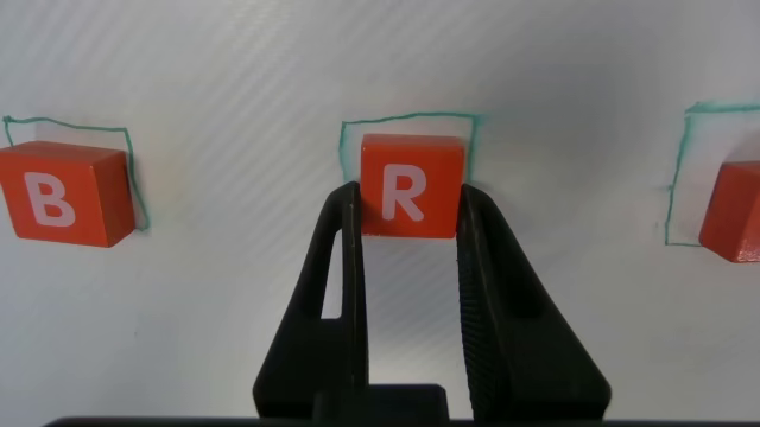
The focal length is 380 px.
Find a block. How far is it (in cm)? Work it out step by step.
Location: (734, 211)
Edges: (729, 163), (729, 260)
Apparent size = 260 - 163 = 97 px
Physical size: about 3.1 cm
Distance = focal length * physical size / apparent size = 380 * 3.1 / 97 = 12.1 cm
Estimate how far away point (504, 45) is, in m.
0.110
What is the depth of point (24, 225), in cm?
12.0
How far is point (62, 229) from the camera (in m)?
0.120
